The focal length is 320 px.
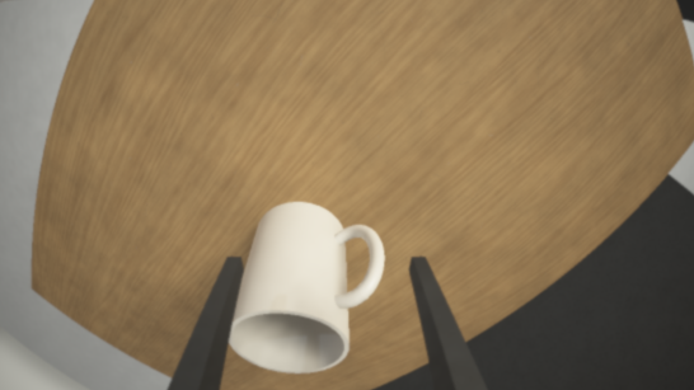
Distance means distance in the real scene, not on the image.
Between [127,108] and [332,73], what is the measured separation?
172 millimetres

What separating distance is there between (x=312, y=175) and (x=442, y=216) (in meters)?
0.124

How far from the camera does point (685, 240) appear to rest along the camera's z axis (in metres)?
0.345

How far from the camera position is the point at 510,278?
13.44 inches

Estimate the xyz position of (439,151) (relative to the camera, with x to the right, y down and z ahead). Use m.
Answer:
(0.074, -0.035, 0.253)

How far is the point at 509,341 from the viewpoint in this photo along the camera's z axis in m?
0.556

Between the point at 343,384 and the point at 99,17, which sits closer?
the point at 99,17

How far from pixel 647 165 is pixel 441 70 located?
0.296 meters

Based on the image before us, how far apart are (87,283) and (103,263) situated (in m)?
0.076

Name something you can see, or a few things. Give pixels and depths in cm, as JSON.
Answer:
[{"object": "mug", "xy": [303, 286], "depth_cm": 19.6}]

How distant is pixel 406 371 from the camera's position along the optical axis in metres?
0.445

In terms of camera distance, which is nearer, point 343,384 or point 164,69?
point 164,69

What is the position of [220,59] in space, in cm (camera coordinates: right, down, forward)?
(-9.1, -9.8, 20.7)

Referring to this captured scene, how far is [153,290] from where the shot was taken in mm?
336

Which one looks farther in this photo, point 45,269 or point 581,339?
point 581,339

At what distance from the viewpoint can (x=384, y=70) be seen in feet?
0.716

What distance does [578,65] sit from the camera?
0.697ft

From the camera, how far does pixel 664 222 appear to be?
400mm
